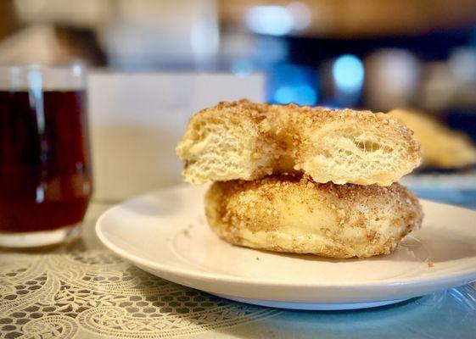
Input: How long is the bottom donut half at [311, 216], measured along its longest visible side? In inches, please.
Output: ~3.4 in
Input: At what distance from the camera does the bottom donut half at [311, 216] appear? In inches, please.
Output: ~11.6 in
